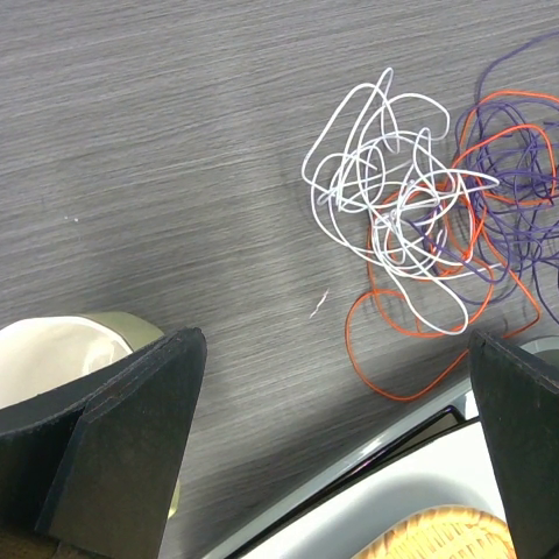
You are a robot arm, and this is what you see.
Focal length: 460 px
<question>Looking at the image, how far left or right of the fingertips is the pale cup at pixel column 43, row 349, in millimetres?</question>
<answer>left: 153</answer>
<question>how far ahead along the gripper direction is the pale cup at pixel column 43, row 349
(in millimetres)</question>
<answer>43</answer>
